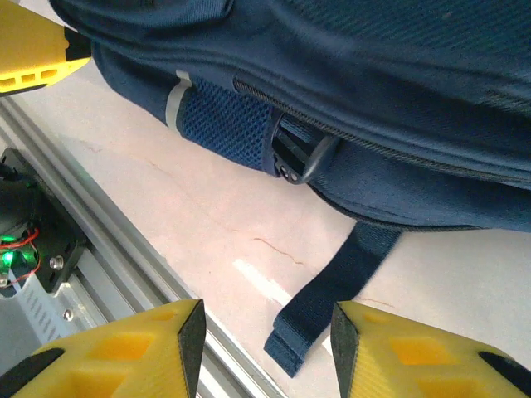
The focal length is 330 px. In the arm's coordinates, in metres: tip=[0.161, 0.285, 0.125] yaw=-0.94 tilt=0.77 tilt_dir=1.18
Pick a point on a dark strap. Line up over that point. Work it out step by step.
Dark strap: at (332, 290)
Going straight down, the gripper lands at: (351, 285)
Gap right in the image ≈ -0.010 m
Gap up in the image ≈ -0.002 m
Image right, in the arm's axes = (cos(yaw), sin(yaw)) = (cos(-0.94), sin(-0.94)) = (0.590, -0.808)
Image up, in the arm's axes = (-sin(yaw), cos(yaw)) = (0.808, 0.590)
Move = gap right * image right + gap up * image up = -0.010 * (0.590, -0.808) + (-0.002) * (0.808, 0.590) = (-0.008, 0.007) m
Goal = tip + move = (0.161, 0.285) + (-0.008, 0.007) = (0.153, 0.292) m
Length of the move = sqrt((-0.008)^2 + 0.007^2) = 0.011 m
Lined up already (within 0.02 m)? 0.011 < 0.02, so yes
